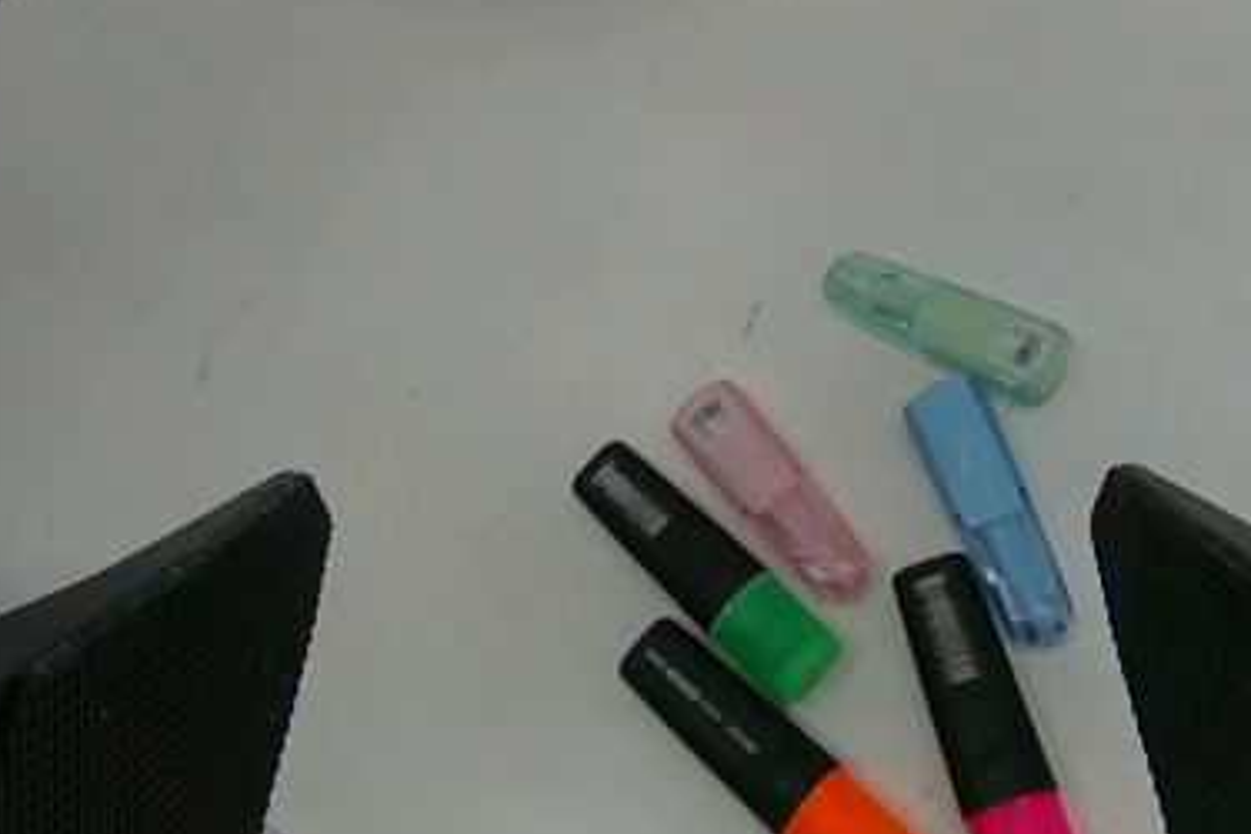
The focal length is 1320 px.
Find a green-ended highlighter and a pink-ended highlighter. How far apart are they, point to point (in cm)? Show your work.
Green-ended highlighter: at (1015, 351), depth ≈ 40.7 cm
Pink-ended highlighter: at (718, 425), depth ≈ 42.5 cm
Gap in the image plane ≈ 9.5 cm
Depth gap = 42.5 - 40.7 = 1.8 cm
Straight-line distance = sqrt(gap in the image plane^2 + depth gap^2) = sqrt(9.5^2 + 1.8^2) = 9.7 cm
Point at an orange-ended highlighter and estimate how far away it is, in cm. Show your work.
Location: (785, 782)
Opposite edges: (737, 799), (800, 731)
Span in the image = sqrt((800 - 737)^2 + (799 - 731)^2) = 93 px
Real span ≈ 2.6 cm
Distance from the camera = focal length * real span / span in the image = 1320 * 2.6 / 93 = 36.9 cm
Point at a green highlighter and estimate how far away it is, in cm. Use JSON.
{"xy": [772, 635], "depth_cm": 38.7}
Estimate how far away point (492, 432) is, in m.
0.46
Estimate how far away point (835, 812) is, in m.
0.36
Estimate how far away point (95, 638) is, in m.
0.10
